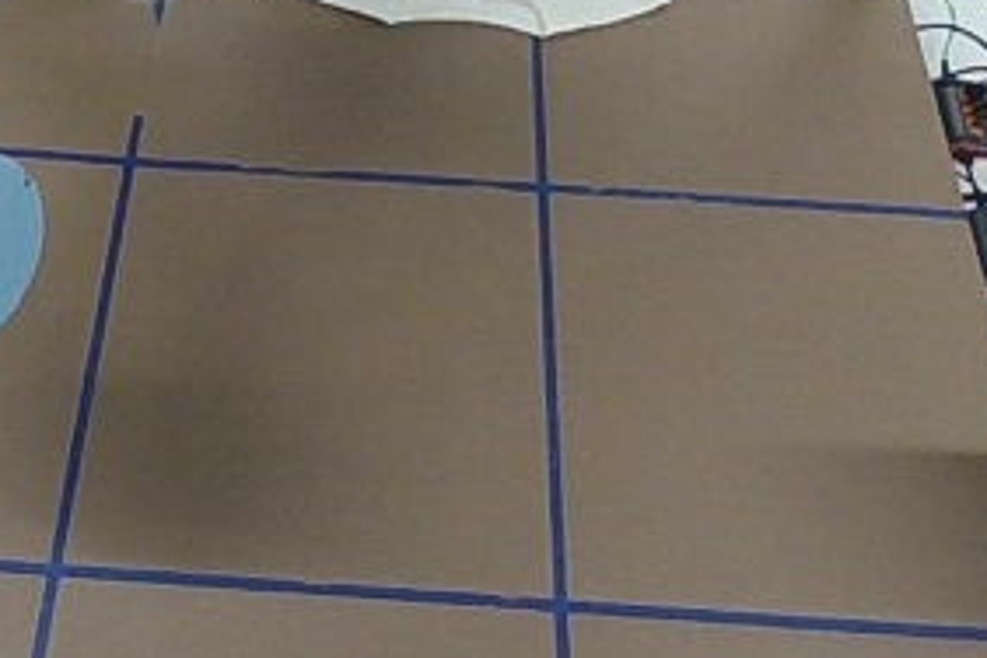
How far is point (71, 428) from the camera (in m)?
1.092
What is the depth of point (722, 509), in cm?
105.4
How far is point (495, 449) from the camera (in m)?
1.085
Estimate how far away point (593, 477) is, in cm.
106.8
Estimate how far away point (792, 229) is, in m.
1.213
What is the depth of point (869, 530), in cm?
104.3
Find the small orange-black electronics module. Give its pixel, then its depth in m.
(967, 110), 1.384 m
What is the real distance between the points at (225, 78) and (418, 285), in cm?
30.6
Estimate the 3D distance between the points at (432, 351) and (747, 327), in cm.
28.3
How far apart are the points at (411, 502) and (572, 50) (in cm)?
52.6
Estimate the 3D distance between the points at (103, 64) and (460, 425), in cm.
52.8
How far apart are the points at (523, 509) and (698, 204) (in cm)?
36.2
